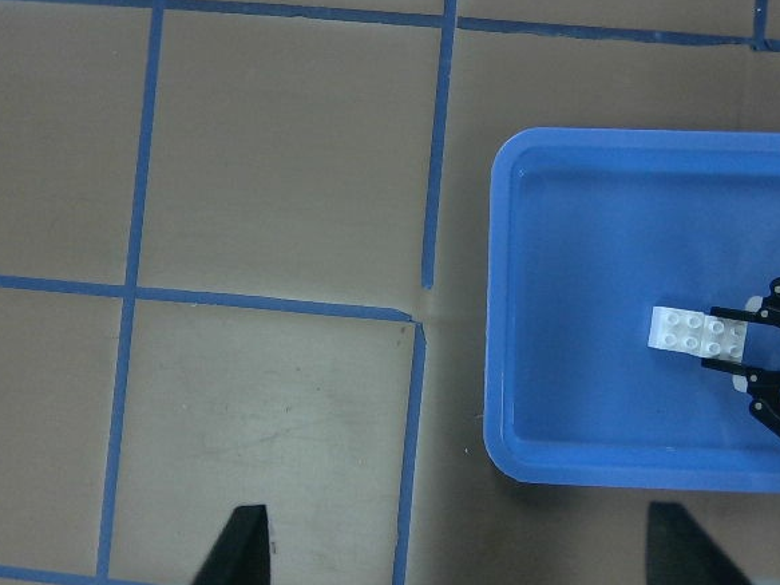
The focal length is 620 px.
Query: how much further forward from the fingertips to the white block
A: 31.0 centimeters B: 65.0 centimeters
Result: A: 31.0 centimeters
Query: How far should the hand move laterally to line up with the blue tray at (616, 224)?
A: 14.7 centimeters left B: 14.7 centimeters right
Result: B: 14.7 centimeters right
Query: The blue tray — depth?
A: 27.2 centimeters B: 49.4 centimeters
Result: B: 49.4 centimeters
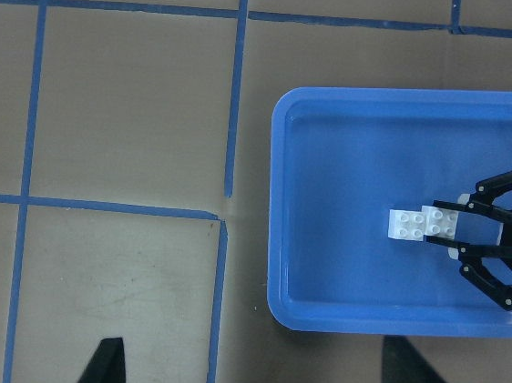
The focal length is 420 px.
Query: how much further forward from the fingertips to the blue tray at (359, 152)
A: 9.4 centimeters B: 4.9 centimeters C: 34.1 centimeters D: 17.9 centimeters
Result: C: 34.1 centimeters
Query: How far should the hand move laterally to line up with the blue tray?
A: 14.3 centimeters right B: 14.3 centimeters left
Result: A: 14.3 centimeters right
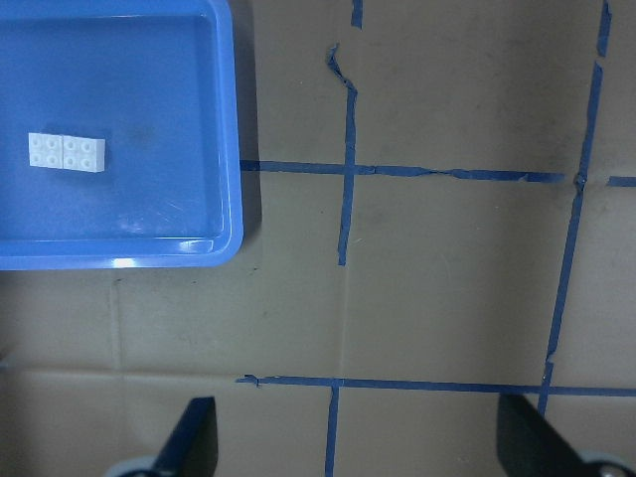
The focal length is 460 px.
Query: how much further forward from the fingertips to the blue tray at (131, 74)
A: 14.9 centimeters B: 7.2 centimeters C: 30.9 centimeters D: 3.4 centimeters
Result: C: 30.9 centimeters
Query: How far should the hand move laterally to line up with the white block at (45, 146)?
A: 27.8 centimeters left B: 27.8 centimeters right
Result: A: 27.8 centimeters left
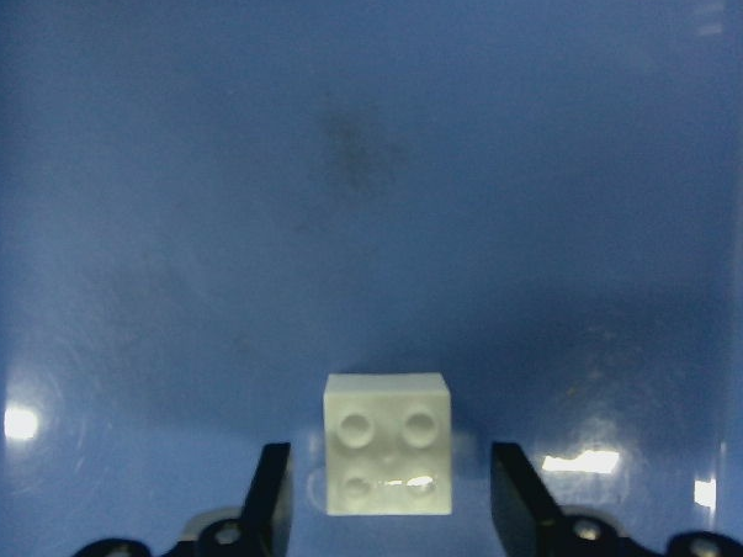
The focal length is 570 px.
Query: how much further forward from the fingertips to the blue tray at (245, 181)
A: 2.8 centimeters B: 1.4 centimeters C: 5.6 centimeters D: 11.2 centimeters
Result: B: 1.4 centimeters
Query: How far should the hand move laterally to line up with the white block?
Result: 0.3 centimeters left
